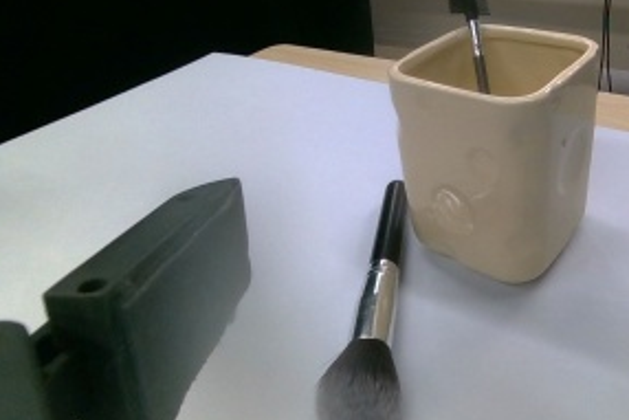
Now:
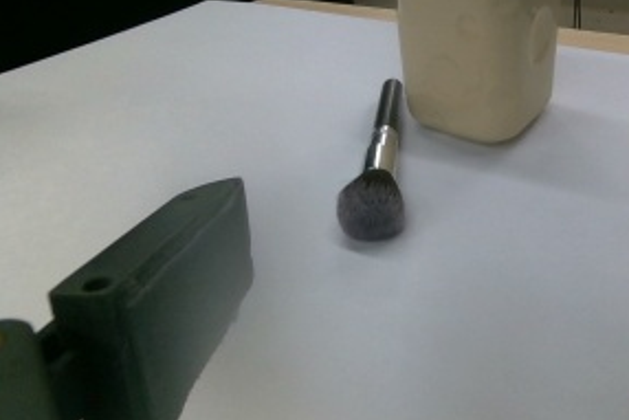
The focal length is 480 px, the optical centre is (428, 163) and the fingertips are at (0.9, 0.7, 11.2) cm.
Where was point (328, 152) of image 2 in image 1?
[323, 281]
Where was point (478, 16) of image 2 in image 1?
[494, 151]
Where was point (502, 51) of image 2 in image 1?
[525, 191]
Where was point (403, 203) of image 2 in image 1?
[398, 392]
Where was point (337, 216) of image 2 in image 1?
[316, 415]
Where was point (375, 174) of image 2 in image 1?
[365, 352]
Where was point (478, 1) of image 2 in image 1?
[495, 134]
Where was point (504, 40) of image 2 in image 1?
[527, 180]
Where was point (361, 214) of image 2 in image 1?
out of view
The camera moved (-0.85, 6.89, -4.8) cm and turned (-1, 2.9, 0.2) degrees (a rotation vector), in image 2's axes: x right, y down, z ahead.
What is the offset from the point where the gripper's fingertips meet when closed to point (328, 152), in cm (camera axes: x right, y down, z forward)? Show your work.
Match in image 1: (323, 281)
Lens distortion: small
Without the rotation = (323, 281) rotated by (1, -2.9, -0.2) degrees = (298, 274)
Parallax in y = 274 - 152 = 122 px
Pixels from centre = 274 - 163 = 111 px
Depth = (focal length * move down - pixels from centre * move ahead) / parallax = (480 * 6.89 - 111 * (-4.8)) / 122 = (3307.2 - (-532.8)) / 122 = 3840 / 122 = 31.5 cm
Right of the camera = (x - centre x) * depth / focal length = (328 - 428) * 31.5 / 480 = -6.6 cm
Down from the camera = (y - centre y) * depth / focal length = (152 - 163) * 31.5 / 480 = -0.7 cm
Offset = (right, down, depth) - fingertips = (-6.6, -0.7, 31.5) - (0.9, 0.7, 11.2) = (-7.5, -1.4, 20.3) cm
Between the fingers? no
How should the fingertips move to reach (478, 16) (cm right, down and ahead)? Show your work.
Match in image 1: (494, 151)
Lens distortion: small
Without the rotation = (494, 151) rotated by (1, -2.9, -0.2) degrees = (469, 143)
Parallax in y = 143 - 16 = 127 px
Pixels from centre = 143 - 163 = -20 px
Depth = (focal length * move down - pixels from centre * move ahead) / parallax = (480 * 6.89 - (-20) * (-4.8)) / 127 = (3307.2 - 96) / 127 = 3211.2 / 127 = 25.3 cm
Right of the camera = (x - centre x) * depth / focal length = (478 - 428) * 25.3 / 480 = 2.6 cm
Down from the camera = (y - centre y) * depth / focal length = (16 - 163) * 25.3 / 480 = -7.7 cm
Offset = (right, down, depth) - fingertips = (2.6, -7.7, 25.3) - (0.9, 0.7, 11.2) = (1.7, -8.4, 14.1) cm
Between the fingers? no
